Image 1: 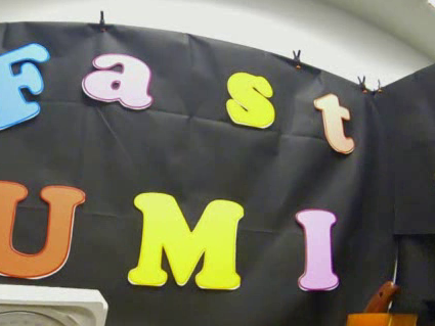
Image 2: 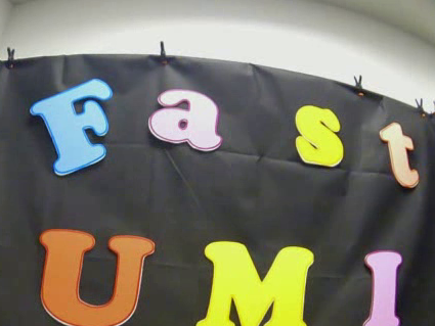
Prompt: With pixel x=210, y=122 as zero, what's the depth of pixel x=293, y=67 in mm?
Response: ~235 millimeters

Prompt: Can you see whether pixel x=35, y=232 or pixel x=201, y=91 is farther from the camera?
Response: pixel x=201, y=91

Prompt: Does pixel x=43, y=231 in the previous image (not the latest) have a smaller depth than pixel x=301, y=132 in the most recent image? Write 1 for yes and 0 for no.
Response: 1

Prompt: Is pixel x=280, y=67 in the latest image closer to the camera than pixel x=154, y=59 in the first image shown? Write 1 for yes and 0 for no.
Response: 0

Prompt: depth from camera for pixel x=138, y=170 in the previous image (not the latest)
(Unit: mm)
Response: ~909 millimeters

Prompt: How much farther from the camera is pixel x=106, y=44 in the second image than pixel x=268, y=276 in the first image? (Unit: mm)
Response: 192 millimeters

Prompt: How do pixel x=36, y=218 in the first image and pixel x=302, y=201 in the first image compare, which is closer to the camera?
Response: pixel x=36, y=218 in the first image

